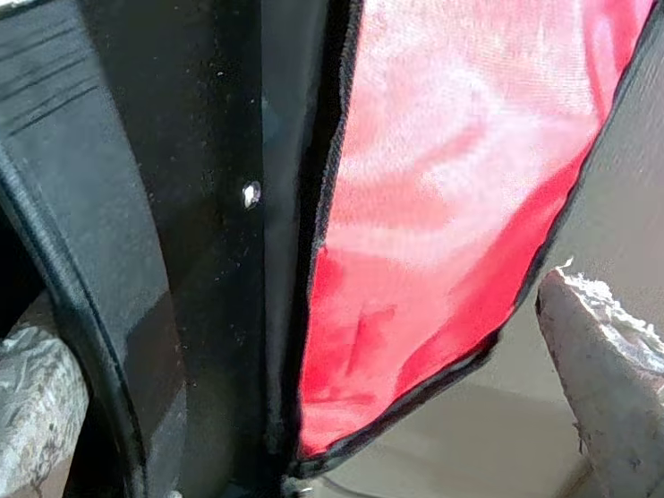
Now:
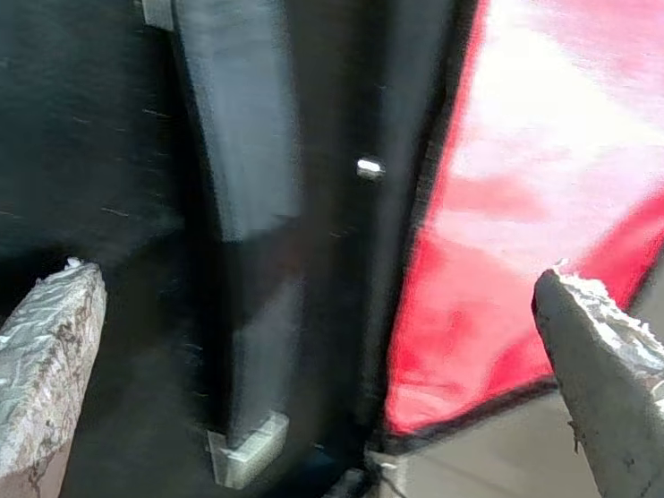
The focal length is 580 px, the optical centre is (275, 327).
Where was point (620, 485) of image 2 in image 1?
on the gripper
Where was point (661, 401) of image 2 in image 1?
on the gripper
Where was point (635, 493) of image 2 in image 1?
on the gripper
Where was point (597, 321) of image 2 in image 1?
on the gripper
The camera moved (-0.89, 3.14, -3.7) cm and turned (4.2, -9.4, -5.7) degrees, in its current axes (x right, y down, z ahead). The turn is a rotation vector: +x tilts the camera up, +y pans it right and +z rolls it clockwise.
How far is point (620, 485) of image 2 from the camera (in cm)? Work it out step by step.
Match in image 1: it moves with the camera, so can't triangulate
Depth by eye ≈ 9.2 cm
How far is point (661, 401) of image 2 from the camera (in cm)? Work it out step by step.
Match in image 1: it moves with the camera, so can't triangulate
Depth by eye ≈ 8.5 cm
